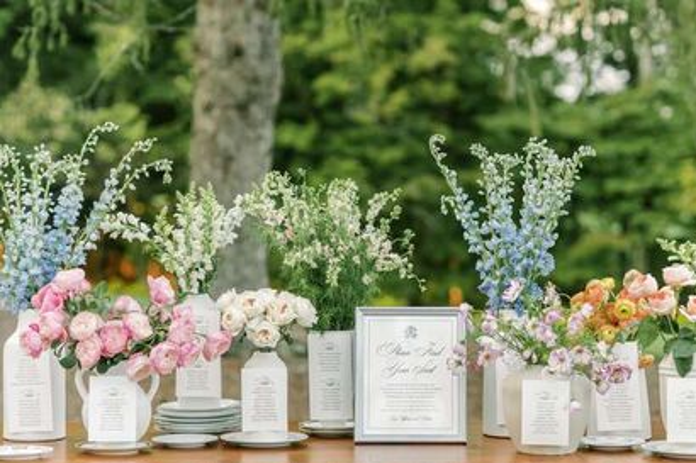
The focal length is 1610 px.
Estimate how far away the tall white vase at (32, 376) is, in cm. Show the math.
Edge pixels: (33, 311), (33, 442)
Real size ≈ 26.6 cm
Apparent size = 442 - 311 = 131 px
Distance from the camera = focal length * real size / apparent size = 1610 * 26.6 / 131 = 326.9 cm
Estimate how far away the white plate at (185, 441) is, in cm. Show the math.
Edge pixels: (151, 441), (217, 441)
Real size ≈ 13.2 cm
Apparent size = 217 - 151 = 66 px
Distance from the camera = focal length * real size / apparent size = 1610 * 13.2 / 66 = 322.0 cm
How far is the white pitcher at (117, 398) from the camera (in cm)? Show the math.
Edge pixels: (74, 381), (159, 381)
Real size ≈ 16.7 cm
Apparent size = 159 - 74 = 85 px
Distance from the camera = focal length * real size / apparent size = 1610 * 16.7 / 85 = 316.3 cm
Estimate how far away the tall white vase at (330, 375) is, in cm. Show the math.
Edge pixels: (330, 331), (330, 421)
Real size ≈ 18.5 cm
Apparent size = 421 - 331 = 90 px
Distance from the camera = focal length * real size / apparent size = 1610 * 18.5 / 90 = 330.9 cm
